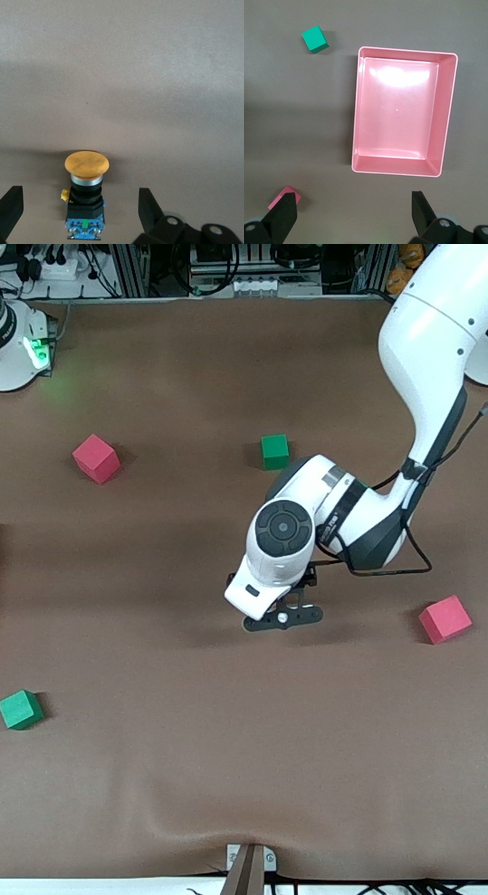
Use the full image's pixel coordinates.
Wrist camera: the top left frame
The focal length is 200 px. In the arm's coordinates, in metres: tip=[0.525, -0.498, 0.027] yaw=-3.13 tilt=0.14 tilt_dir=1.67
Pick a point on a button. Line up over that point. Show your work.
Button: at (85, 198)
Going straight down, the gripper lands at: (81, 192)
Offset right in the image ≈ 0.004 m
Offset up in the image ≈ -0.005 m
Image right, in the arm's axes = (cos(yaw), sin(yaw)) = (cos(-3.13), sin(-3.13)) = (-1.000, -0.012)
Image up, in the arm's axes = (-sin(yaw), cos(yaw)) = (0.012, -1.000)
Move = offset right × image right + offset up × image up = 0.004 × (-1.000, -0.012) + (-0.005) × (0.012, -1.000) = (-0.004, 0.005) m
Target = tip + move = (0.525, -0.498) + (-0.004, 0.005) = (0.521, -0.493) m
Distance to move = √((-0.004)² + 0.005²) = 0.006 m
Lined up to begin with (within 0.02 m)? 0.006 < 0.02, so yes
